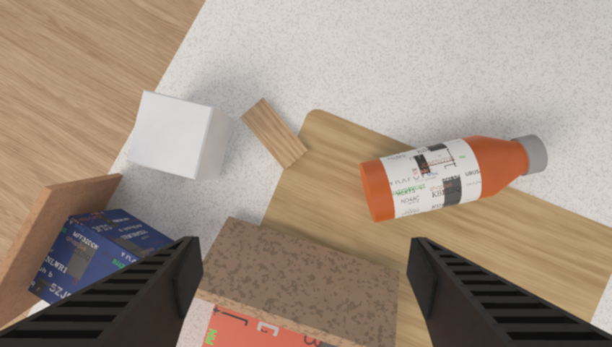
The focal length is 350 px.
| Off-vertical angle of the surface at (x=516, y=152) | 61 degrees |
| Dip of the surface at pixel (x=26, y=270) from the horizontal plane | 79 degrees |
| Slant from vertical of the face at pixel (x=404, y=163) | 49 degrees |
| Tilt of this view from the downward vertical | 4 degrees |
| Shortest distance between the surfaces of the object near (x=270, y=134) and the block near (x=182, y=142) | 0.007 m |
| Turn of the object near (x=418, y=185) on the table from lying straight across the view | 13 degrees |
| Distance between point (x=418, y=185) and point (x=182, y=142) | 0.175 m |
